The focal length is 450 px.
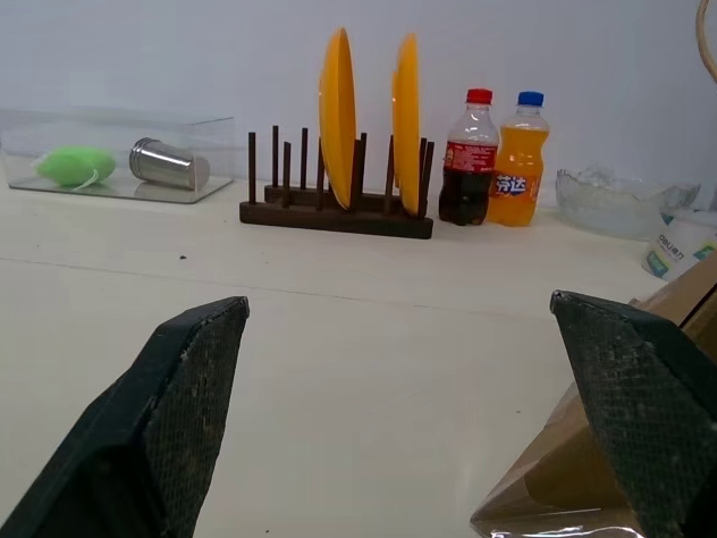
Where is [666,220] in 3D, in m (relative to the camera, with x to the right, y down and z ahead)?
(0.300, -0.047, 0.437)

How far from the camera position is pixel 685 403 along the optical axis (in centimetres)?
6.4

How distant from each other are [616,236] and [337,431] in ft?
1.626

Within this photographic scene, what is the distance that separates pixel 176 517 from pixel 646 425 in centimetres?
7.4

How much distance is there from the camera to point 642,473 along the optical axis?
73mm

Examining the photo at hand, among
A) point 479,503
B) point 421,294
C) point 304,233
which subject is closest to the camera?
point 479,503

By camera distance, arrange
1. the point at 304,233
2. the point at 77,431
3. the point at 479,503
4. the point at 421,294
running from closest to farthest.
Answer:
the point at 77,431 → the point at 479,503 → the point at 421,294 → the point at 304,233

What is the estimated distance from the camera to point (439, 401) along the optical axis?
231 mm

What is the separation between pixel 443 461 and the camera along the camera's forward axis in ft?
0.633

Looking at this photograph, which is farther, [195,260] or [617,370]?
[195,260]

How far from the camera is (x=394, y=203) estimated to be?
1.664 ft

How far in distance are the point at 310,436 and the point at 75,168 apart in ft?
1.703

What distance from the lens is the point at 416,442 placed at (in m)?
0.202

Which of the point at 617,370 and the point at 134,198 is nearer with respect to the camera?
the point at 617,370

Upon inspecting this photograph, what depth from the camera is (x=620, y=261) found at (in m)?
0.478

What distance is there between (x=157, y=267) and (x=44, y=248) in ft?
0.362

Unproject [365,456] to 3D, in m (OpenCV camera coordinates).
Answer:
(0.003, 0.080, 0.192)

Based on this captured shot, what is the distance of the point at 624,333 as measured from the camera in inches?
3.05

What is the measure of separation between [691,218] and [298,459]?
1.446ft

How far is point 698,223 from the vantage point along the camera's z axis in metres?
0.422

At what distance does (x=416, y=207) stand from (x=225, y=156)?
0.345m

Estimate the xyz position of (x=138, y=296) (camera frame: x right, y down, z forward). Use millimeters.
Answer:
(-154, 19, 311)
